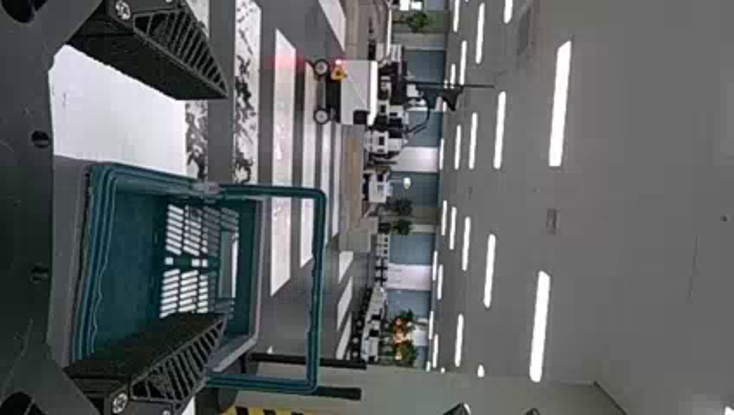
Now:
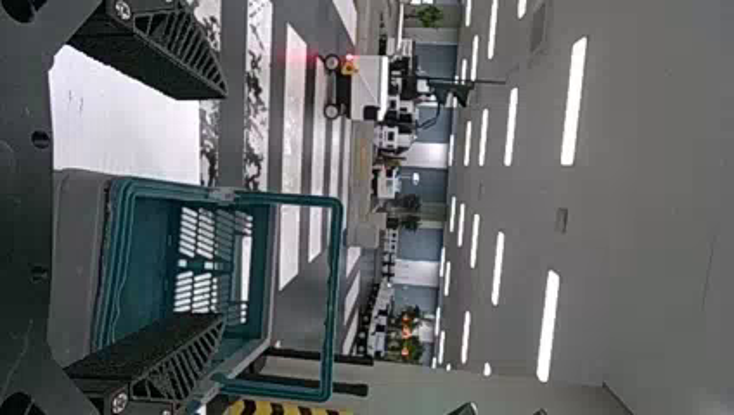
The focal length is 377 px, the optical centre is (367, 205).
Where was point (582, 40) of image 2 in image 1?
[567, 43]
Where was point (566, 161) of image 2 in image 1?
[554, 162]
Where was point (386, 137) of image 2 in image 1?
[377, 142]
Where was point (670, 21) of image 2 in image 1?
[651, 25]
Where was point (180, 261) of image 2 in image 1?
[167, 259]
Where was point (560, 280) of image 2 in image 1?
[550, 281]
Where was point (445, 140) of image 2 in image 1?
[436, 144]
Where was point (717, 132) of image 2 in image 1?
[698, 131]
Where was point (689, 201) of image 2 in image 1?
[673, 199]
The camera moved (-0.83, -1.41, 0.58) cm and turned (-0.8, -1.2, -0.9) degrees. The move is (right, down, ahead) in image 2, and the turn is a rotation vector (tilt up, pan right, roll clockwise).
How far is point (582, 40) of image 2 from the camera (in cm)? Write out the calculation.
In image 1: (567, 43)
Lens distortion: small
With the camera's turn undone = (567, 43) rotated by (0.8, 1.2, 0.9) degrees = (581, 38)
Disparity in y = 38 - 40 = -2 px, too small to triangulate
Depth ~ 371.7 cm
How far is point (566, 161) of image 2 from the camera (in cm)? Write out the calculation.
In image 1: (554, 162)
Lens distortion: small
With the camera's turn undone = (554, 162) rotated by (0.8, 1.2, 0.9) degrees = (565, 159)
Disparity in y = 159 - 161 = -2 px, too small to triangulate
Depth ~ 386.3 cm
